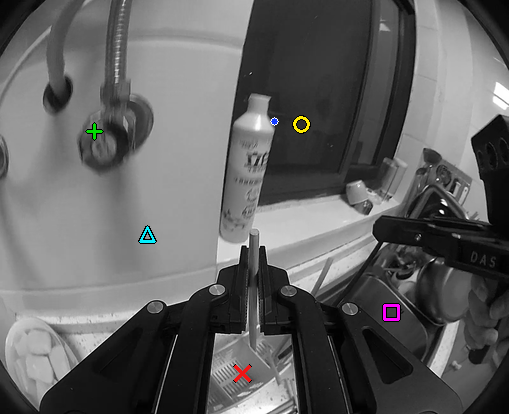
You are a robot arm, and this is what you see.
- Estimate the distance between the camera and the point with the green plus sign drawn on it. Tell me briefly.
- Roughly 0.067m.
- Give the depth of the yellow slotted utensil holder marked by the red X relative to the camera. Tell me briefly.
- Somewhere near 0.242m.
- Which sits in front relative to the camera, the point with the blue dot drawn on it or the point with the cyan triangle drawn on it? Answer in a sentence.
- The point with the cyan triangle drawn on it sits closer.
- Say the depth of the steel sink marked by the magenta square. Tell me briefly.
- Approximately 0.445m.
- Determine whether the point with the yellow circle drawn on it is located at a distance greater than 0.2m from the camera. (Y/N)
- Y
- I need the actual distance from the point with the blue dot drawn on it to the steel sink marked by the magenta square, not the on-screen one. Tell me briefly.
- About 0.663m.
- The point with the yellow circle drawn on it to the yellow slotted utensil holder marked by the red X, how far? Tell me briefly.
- About 0.497m, straight-line.
